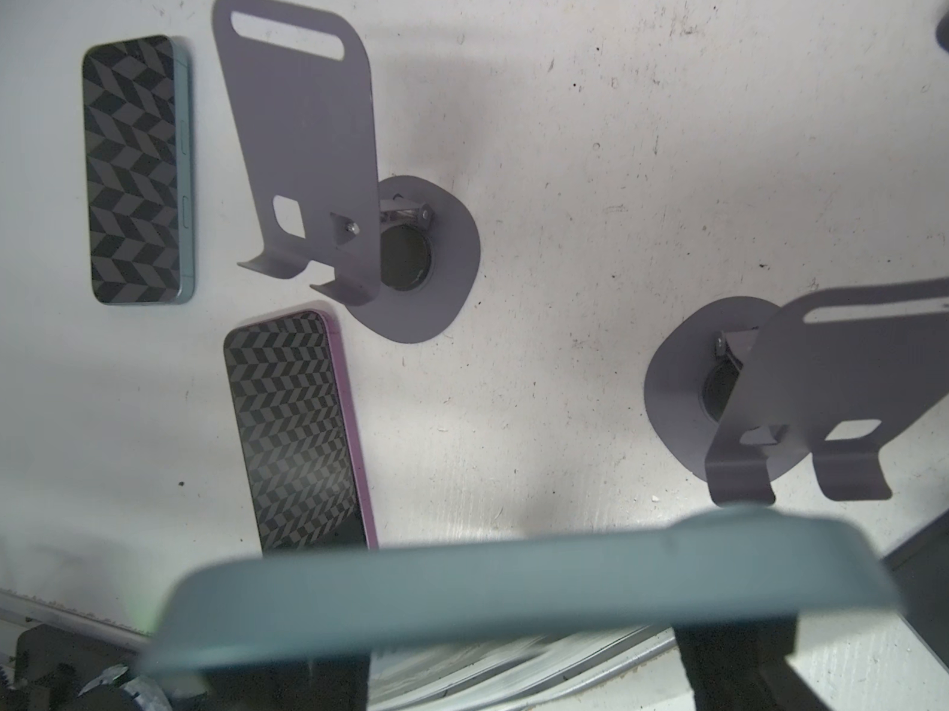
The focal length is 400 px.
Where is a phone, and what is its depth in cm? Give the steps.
Position in the image: (135, 73)
Opposite edges: (86, 172), (191, 168)
Apparent size = √((191 - 86)² + (172 - 168)²) = 105 px
Actual size ≈ 6.9 cm
Depth = focal length · actual size / apparent size = 400 · 6.9 / 105 = 26.3 cm
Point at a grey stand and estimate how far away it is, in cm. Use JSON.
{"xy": [901, 362], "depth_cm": 10.4}
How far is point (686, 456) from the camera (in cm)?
20.2
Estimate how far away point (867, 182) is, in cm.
19.0
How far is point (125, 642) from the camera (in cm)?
26.5
